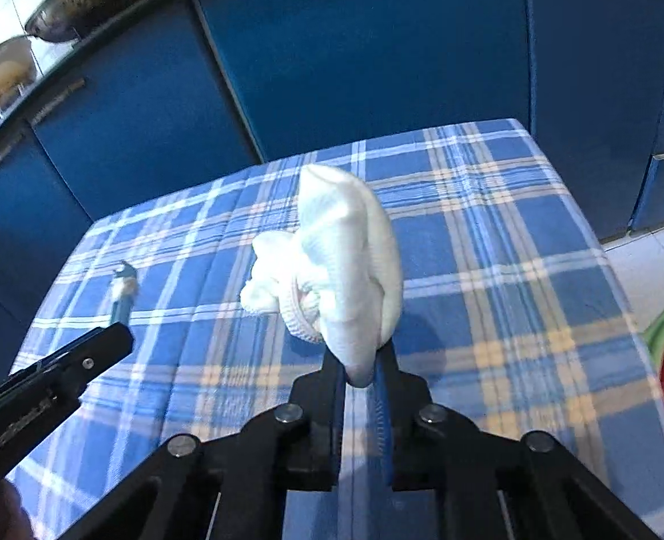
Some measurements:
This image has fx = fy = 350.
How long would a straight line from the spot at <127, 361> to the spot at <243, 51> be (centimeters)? 40.3cm
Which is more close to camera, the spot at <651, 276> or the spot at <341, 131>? the spot at <341, 131>
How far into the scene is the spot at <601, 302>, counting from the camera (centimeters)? 14.4cm
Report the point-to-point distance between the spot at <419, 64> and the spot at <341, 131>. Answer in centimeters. 15.5cm
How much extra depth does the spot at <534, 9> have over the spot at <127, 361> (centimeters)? 12.5cm
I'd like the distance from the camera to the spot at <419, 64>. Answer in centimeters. 42.5cm
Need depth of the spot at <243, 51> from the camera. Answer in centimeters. 39.9cm
